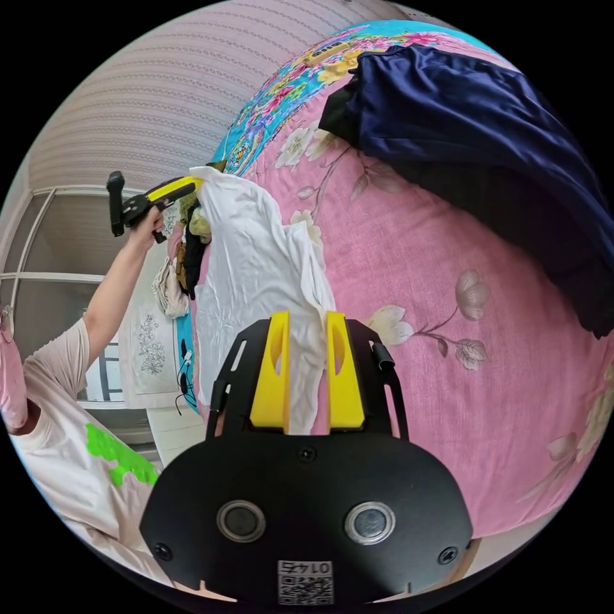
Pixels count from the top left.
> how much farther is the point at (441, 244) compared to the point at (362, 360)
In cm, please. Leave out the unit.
5.2
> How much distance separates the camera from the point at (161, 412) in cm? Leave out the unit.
107.8
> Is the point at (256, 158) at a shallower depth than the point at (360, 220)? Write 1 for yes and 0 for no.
0
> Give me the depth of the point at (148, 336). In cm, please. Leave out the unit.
106.0
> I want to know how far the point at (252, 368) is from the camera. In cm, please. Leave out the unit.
7.7
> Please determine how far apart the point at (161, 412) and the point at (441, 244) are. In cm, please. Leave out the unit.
189.3
